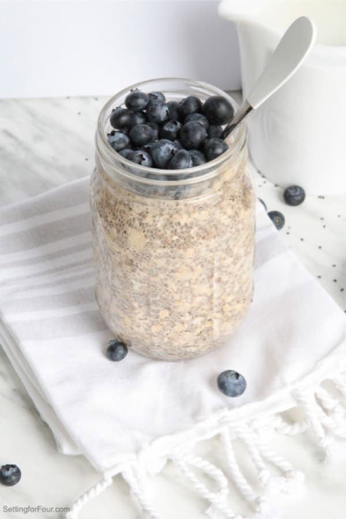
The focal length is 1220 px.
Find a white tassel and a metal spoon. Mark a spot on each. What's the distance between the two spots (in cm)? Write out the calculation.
White tassel: pixel (239, 474), depth ≈ 62.1 cm
Metal spoon: pixel (278, 68), depth ≈ 57.4 cm
Offset in the image plane ≈ 20.1 cm
Depth offset = 62.1 − 57.4 = 4.7 cm
Total distance = √(offset in the image plane² + depth offset²) = √(20.1² + 4.7²) = 20.6 cm
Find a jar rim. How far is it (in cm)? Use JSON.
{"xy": [145, 169], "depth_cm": 56.5}
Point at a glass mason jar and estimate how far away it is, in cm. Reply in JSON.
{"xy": [173, 242], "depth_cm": 58.8}
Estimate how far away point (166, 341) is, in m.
0.637
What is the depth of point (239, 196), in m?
0.604
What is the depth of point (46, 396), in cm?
64.2
